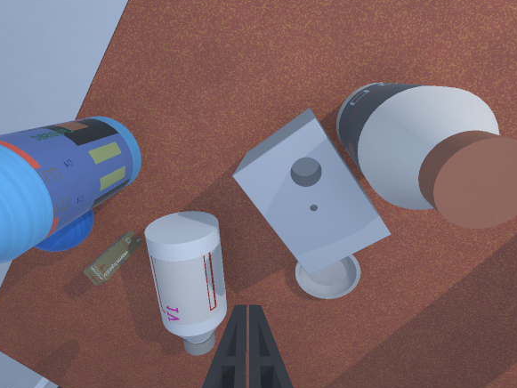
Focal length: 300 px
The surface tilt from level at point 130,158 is 89 degrees.
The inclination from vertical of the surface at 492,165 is 90 degrees.
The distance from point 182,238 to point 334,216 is 11.2 centimetres.
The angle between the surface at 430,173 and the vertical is 0 degrees.
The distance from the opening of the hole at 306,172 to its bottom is 2.2 centimetres.
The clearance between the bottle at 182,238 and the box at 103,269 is 2.7 centimetres.
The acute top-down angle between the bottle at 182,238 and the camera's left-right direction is 88 degrees.
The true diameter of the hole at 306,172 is 1.9 centimetres.
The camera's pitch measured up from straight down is 22 degrees.
